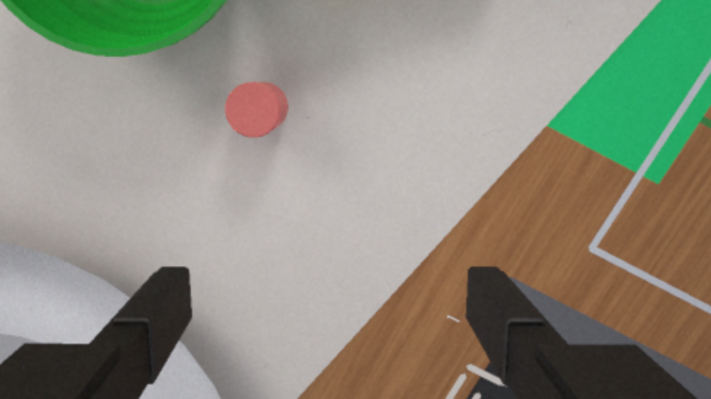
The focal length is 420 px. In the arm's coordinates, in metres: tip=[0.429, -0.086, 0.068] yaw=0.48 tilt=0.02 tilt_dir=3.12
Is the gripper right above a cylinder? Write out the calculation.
Cylinder: pixel (255, 108)
Going straight down, the gripper lands at: (333, 208)
Error right in the picture ≈ -0.031 m
Error up in the picture ≈ 0.049 m
Picture right, in the arm's axes = (cos(yaw), sin(yaw)) = (cos(0.48), sin(0.48)) = (0.887, 0.462)
Picture up, in the arm's axes = (-sin(yaw), cos(yaw)) = (-0.462, 0.887)
Move = error right × picture right + error up × picture up = -0.031 × (0.887, 0.462) + 0.049 × (-0.462, 0.887) = (-0.050, 0.029) m
Goal = tip + move = (0.429, -0.086) + (-0.050, 0.029) = (0.379, -0.057) m
Distance to move = √((-0.050)² + 0.029²) = 0.058 m
Lined up (within 0.02 m)? 0.058 ≥ 0.02, so no
